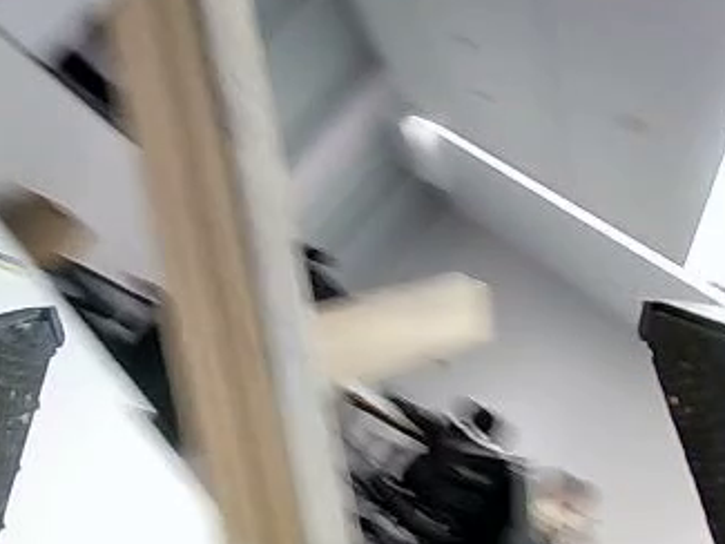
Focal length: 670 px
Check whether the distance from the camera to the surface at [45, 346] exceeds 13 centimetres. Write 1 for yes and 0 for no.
0
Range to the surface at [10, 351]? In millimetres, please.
The depth is 81 millimetres.
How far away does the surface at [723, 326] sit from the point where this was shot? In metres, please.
Its depth is about 0.080 metres.
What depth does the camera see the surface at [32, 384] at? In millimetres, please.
It's 88 millimetres away.
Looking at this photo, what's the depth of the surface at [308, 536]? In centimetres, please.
Approximately 20.8 centimetres.
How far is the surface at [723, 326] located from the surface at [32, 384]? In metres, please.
Close to 0.086 metres.
